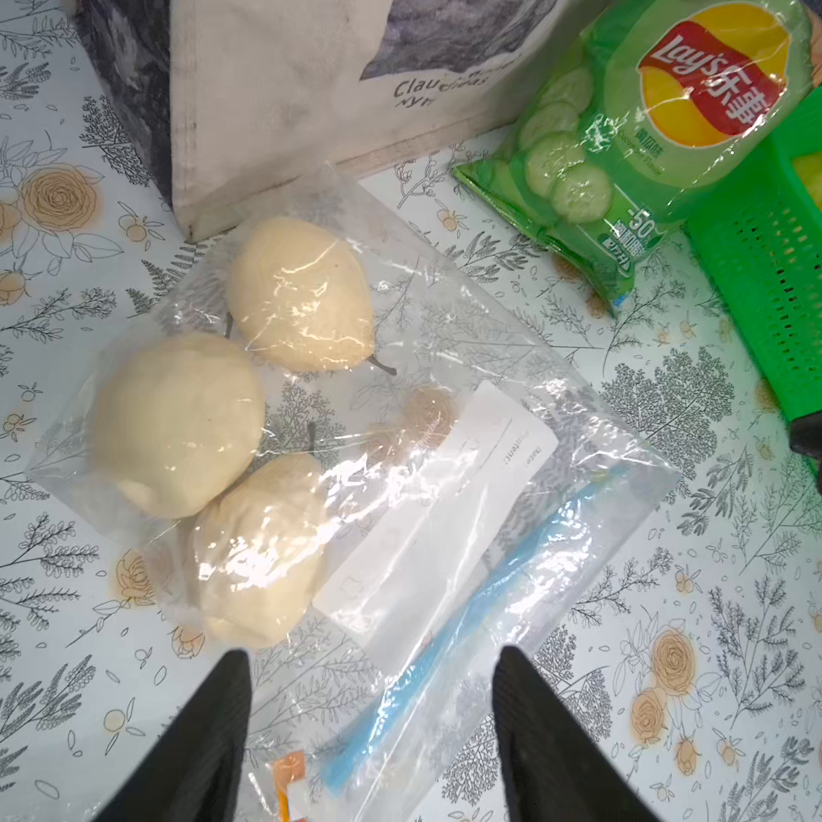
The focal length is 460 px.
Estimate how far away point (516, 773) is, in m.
0.083
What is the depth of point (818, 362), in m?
0.364
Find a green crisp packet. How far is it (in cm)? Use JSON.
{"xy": [680, 78], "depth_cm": 27.8}
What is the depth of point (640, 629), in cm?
32.2
